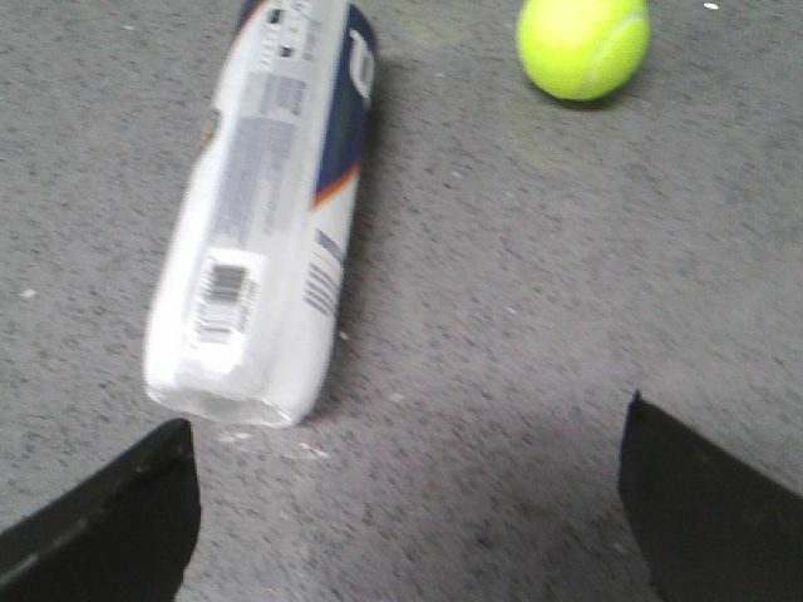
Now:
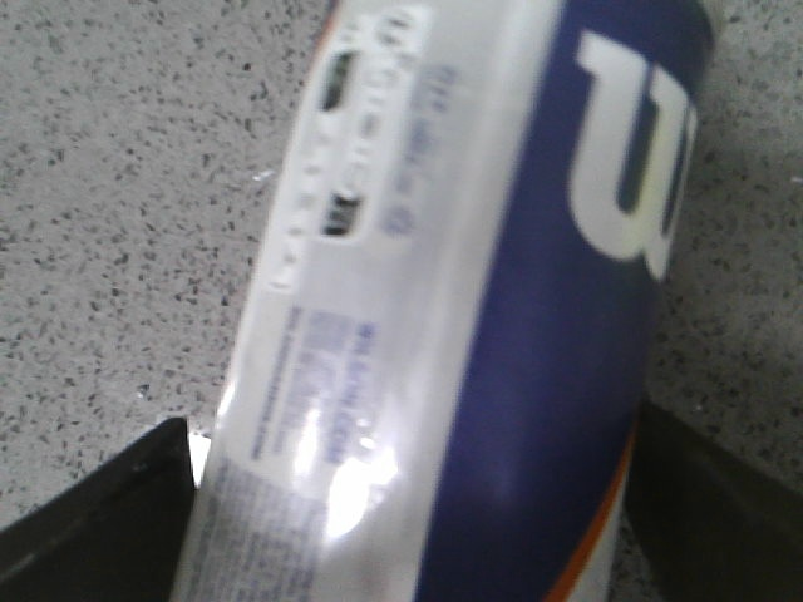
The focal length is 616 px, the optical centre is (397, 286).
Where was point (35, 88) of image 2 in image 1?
[76, 100]
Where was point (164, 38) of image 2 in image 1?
[142, 75]
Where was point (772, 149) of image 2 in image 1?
[409, 86]
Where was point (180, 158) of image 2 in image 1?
[152, 118]
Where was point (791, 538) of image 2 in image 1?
on the gripper
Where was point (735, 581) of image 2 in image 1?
on the gripper
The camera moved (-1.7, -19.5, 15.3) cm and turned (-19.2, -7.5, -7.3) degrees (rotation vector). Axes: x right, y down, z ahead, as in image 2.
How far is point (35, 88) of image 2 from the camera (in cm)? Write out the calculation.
In image 1: (76, 100)
Lens distortion: small
Corrected for the turn = (76, 100) rotated by (19.2, 7.5, 7.3) degrees = (167, -183)
Disparity in y = -183 - 88 = -271 px
Pixels from centre = -183 - 286 = -469 px
Depth = (focal length · move down - pixels from centre · move ahead) / disparity = (616 · (-19.5) - (-469) · 15.3) / (-271) = (-12012 - (-7175.7)) / (-271) = -4836.3 / (-271) = 17.8 cm
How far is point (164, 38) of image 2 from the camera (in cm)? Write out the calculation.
In image 1: (142, 75)
Lens distortion: small
Corrected for the turn = (142, 75) rotated by (19.2, 7.5, 7.3) degrees = (238, -212)
Disparity in y = -212 - 38 = -250 px
Pixels from centre = -212 - 286 = -498 px
Depth = (focal length · move down - pixels from centre · move ahead) / disparity = (616 · (-19.5) - (-498) · 15.3) / (-250) = (-12012 - (-7619.4)) / (-250) = -4392.6 / (-250) = 17.6 cm
